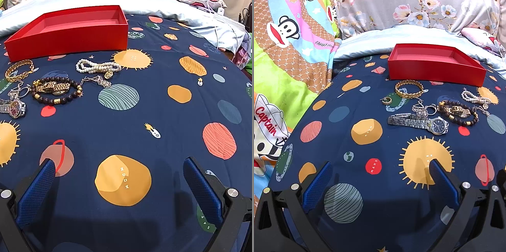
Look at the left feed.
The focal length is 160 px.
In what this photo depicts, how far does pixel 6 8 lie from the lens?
0.65 metres

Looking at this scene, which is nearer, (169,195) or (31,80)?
(169,195)

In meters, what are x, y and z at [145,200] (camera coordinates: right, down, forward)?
(0.016, 0.061, 0.119)

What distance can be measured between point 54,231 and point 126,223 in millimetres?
58

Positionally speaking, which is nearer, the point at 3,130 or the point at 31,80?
the point at 3,130

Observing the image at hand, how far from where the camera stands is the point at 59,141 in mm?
149

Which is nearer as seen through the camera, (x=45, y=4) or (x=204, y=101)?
(x=204, y=101)

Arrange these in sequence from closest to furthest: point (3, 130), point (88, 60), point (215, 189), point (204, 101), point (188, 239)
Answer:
point (215, 189)
point (188, 239)
point (3, 130)
point (204, 101)
point (88, 60)

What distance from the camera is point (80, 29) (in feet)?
0.72

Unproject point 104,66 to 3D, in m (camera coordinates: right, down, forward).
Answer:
(-0.031, -0.087, 0.216)

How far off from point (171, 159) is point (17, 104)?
0.19m

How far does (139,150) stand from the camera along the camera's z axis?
147mm

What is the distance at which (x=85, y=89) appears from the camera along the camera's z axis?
0.20 m

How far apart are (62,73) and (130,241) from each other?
23.3cm

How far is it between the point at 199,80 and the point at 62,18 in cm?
42.7

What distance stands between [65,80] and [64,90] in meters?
0.02

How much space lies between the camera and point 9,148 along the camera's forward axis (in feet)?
0.45

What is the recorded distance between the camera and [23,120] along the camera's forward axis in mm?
162

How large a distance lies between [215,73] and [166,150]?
0.20 m

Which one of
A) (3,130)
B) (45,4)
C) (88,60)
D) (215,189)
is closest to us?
(215,189)

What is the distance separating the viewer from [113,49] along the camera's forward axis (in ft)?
0.85

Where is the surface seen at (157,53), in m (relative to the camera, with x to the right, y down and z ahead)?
(0.059, -0.133, 0.267)

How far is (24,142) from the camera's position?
0.14 metres
